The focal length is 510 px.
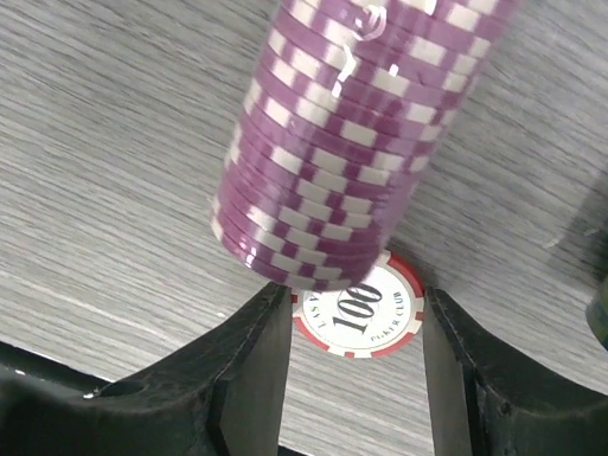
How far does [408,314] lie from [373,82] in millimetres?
83

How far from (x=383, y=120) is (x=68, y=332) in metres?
0.136

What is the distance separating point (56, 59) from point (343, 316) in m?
0.098

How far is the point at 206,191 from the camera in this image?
0.467ft

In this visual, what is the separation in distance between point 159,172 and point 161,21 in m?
0.038

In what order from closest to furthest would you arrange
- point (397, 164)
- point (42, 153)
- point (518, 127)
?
point (397, 164), point (518, 127), point (42, 153)

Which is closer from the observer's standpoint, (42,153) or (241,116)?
(241,116)

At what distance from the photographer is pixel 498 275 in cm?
14.2

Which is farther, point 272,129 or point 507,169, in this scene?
point 507,169

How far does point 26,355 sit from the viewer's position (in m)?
0.184

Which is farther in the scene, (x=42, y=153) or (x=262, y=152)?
(x=42, y=153)

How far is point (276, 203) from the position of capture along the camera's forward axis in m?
0.097

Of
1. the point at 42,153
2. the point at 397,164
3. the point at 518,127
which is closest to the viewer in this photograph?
the point at 397,164

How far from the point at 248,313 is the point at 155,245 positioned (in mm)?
47

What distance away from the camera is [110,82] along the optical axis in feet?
0.432

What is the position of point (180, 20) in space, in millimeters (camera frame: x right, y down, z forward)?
(-28, -47, 122)

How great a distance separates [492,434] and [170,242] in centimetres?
11.2

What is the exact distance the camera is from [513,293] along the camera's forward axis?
0.474 ft

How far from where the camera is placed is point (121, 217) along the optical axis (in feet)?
0.492

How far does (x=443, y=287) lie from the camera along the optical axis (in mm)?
147

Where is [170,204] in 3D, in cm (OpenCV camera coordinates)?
(-3.6, -0.6, 14.6)

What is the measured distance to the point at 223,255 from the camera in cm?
15.2

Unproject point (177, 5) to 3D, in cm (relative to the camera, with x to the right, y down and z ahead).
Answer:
(-2.8, -5.0, 12.1)
